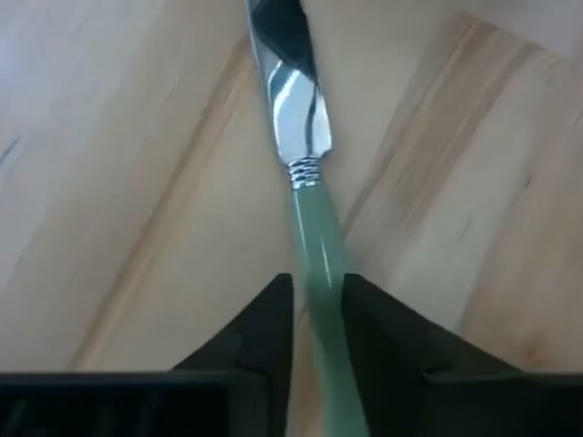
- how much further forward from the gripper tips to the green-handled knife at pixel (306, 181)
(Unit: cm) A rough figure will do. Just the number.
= 2
